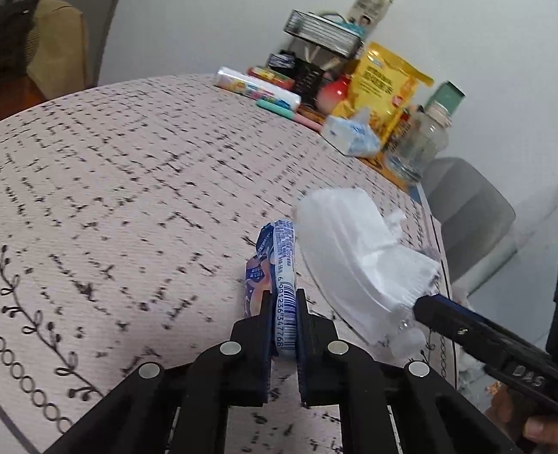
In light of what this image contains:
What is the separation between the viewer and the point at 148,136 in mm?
286

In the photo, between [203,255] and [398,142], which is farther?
[398,142]

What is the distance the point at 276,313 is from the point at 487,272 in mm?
1407

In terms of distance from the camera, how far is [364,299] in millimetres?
192

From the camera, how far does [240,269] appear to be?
0.690 ft

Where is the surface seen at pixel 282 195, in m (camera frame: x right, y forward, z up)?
(0.004, 0.316, 0.038)

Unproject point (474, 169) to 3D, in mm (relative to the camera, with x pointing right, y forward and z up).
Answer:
(763, 805, 230)

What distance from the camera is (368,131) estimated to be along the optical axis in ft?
1.850

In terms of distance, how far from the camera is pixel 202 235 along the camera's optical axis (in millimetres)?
218

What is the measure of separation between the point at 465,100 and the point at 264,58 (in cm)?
83.3

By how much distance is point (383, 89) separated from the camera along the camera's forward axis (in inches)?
24.43

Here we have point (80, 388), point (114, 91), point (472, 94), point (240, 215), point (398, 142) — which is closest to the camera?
point (80, 388)

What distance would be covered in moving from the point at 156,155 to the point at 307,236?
18.7 cm

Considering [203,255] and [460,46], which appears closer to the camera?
[203,255]

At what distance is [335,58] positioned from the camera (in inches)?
29.38

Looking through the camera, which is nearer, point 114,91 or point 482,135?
point 114,91

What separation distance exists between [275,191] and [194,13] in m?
1.211

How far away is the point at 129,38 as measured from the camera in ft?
3.460

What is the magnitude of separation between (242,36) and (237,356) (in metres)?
1.220

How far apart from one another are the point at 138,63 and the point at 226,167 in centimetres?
138.9

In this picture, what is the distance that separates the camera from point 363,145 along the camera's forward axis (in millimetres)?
536

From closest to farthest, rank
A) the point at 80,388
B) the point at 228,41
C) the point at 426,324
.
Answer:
1. the point at 80,388
2. the point at 426,324
3. the point at 228,41

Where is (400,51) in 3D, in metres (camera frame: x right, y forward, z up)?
(0.456, 0.754, 0.665)
